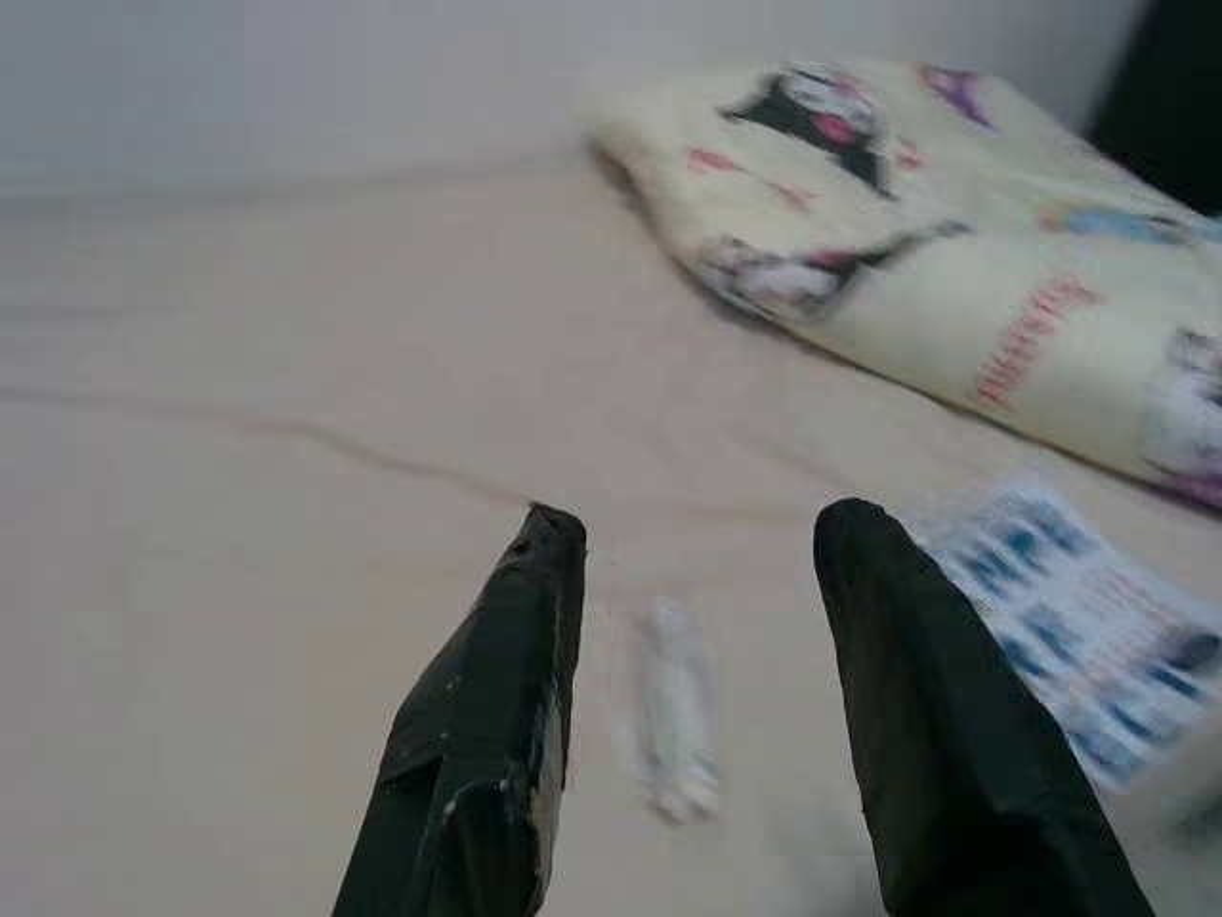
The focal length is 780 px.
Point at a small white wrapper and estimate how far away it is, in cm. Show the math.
Pixel: (673, 713)
Edge pixels: (660, 602), (684, 823)
Apparent span = √((684 − 660)² + (823 − 602)²) = 222 px
Real span ≈ 14.2 cm
Distance = focal length × real span / apparent span = 780 × 14.2 / 222 = 49.9 cm
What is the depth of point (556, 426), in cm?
66.8
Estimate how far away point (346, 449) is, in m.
0.63
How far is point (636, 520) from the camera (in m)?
0.60
